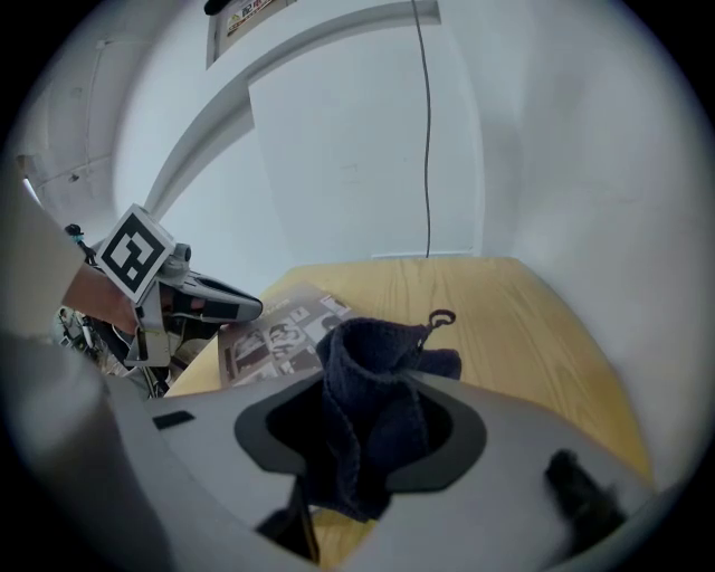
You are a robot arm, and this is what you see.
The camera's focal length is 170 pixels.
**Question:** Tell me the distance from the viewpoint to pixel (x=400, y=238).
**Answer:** Roughly 0.524 metres.

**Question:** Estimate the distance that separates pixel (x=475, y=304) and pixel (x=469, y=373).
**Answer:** Roughly 0.123 metres.

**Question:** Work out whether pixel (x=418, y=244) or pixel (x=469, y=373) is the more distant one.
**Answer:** Pixel (x=418, y=244).

